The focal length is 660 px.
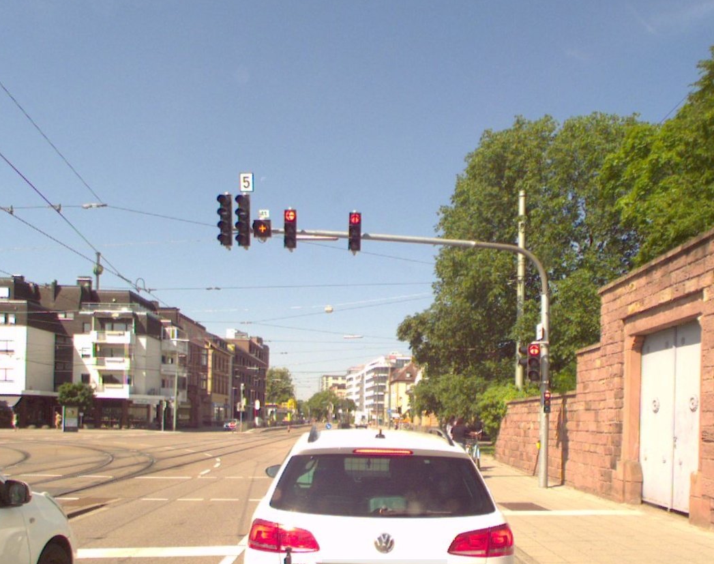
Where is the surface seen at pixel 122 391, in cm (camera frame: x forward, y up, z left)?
(6820, -1136, 2455)

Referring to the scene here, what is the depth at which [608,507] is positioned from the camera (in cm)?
1032

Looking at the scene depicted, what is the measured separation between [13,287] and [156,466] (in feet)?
190

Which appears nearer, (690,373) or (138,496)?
(690,373)

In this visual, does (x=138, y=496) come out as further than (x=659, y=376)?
Yes

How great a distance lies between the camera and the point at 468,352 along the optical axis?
2910 cm

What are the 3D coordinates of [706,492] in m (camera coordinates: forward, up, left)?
(8.34, -2.71, -4.59)

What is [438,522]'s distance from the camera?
11.6 feet

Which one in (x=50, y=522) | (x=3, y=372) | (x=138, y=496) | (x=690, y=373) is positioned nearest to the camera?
(x=50, y=522)

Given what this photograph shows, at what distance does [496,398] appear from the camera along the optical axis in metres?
21.3

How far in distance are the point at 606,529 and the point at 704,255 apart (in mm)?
3873

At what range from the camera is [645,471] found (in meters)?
10.9

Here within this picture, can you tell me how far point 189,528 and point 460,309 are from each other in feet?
54.8

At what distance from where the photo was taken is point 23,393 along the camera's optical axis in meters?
62.6

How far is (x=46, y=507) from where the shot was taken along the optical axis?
15.1 feet

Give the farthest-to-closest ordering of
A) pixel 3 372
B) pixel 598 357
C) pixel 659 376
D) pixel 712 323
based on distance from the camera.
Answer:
pixel 3 372 > pixel 598 357 > pixel 659 376 > pixel 712 323

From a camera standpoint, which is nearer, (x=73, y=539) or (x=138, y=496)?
(x=73, y=539)

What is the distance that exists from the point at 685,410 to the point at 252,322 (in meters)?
20.4

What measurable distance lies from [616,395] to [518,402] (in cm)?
779

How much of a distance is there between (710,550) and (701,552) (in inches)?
6.1

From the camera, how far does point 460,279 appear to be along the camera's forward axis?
23.7 m

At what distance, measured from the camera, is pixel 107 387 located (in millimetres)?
68296

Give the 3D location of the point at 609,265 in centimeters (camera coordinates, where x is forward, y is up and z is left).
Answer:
(2328, 45, -864)
